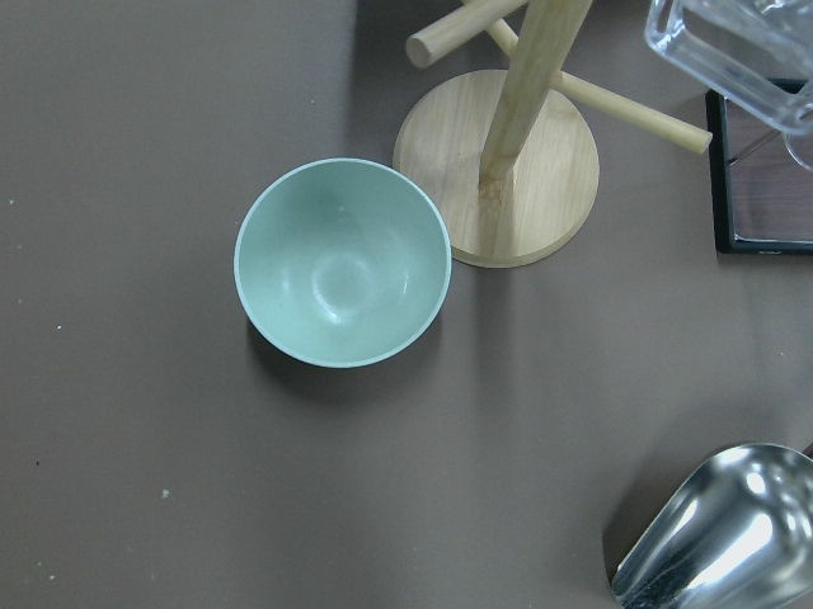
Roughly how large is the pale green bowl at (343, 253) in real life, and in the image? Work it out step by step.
True size ≈ 13.4 cm
Edge pixels: (234, 263), (450, 263)
Size in the image = 450 − 234 = 216 px
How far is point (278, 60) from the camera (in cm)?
45.4
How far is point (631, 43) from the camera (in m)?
0.46
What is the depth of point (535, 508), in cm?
39.7
